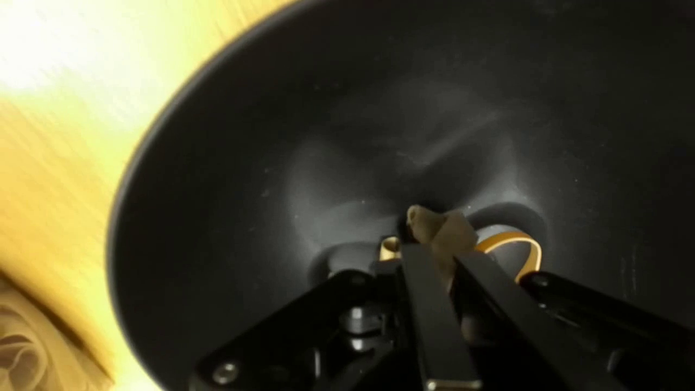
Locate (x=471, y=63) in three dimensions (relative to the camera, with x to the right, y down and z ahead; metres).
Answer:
(0.039, -0.043, 0.128)

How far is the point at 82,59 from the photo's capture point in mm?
130

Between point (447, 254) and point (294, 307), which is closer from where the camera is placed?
point (294, 307)

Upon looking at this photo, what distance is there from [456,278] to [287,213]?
68 mm

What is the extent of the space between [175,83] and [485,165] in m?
0.116

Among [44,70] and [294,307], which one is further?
[44,70]

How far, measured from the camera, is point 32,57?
12.8cm

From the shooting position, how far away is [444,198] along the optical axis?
159 mm

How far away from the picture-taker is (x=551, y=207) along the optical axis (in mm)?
156

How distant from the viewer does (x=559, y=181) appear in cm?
15.0

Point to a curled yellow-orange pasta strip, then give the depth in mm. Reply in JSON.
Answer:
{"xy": [535, 253], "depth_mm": 163}

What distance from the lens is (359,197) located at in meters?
0.158

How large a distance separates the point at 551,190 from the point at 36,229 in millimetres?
207

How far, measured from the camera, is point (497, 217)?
163 mm

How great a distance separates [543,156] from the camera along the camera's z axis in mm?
147

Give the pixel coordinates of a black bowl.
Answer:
(218, 163)

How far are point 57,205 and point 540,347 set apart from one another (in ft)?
0.576

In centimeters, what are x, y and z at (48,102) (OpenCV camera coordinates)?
(-10.3, -3.3, 13.6)

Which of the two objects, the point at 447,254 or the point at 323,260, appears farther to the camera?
the point at 323,260
